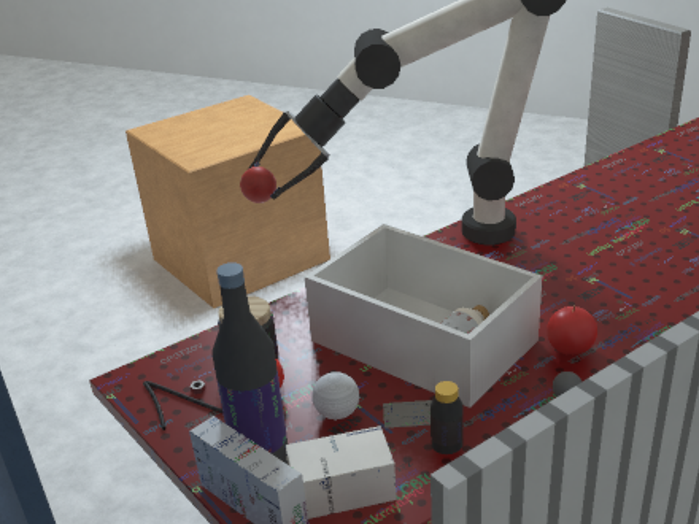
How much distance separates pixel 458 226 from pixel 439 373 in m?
0.516

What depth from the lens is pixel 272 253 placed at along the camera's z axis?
2941 mm

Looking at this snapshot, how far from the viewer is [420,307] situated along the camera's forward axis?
154.2cm

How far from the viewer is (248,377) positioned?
3.716 feet

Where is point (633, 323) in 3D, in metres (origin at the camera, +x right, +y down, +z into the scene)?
(0.458, 0.097, 1.467)

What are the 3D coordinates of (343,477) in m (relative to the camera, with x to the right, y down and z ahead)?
(-0.008, 0.264, 1.128)

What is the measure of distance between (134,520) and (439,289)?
1.048 meters

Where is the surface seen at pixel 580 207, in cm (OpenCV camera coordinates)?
(45.6, -10.9, 181.7)

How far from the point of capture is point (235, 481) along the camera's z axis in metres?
1.135

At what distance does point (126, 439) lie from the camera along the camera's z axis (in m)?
2.391

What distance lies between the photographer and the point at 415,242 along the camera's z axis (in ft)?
4.955

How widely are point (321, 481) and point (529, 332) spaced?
452 mm

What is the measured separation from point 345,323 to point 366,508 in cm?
33.5

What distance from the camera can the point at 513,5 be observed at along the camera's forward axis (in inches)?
59.76

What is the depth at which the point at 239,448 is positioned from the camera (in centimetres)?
113.3

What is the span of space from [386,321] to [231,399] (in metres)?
0.290

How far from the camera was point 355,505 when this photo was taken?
1.156 meters

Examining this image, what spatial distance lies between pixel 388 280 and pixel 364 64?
366 mm
